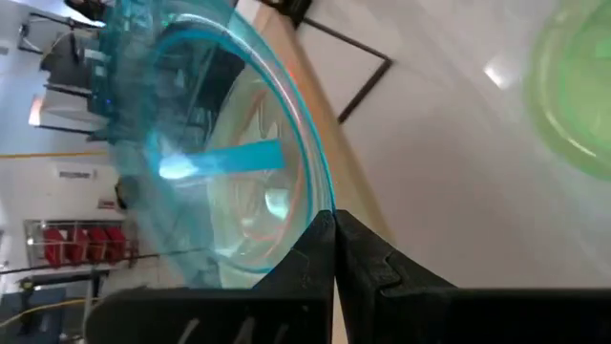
Between the surface at 399,203 and the surface at 380,242, the distance is 0.252 m.
A straight line from the surface at 55,229 to the surface at 24,242 would be 0.418 m long.
The surface at 79,213 lies at roughly 5.090 m from the camera.
The straight-line distance between the surface at 200,205 and the surface at 79,213 is 6.207 m.
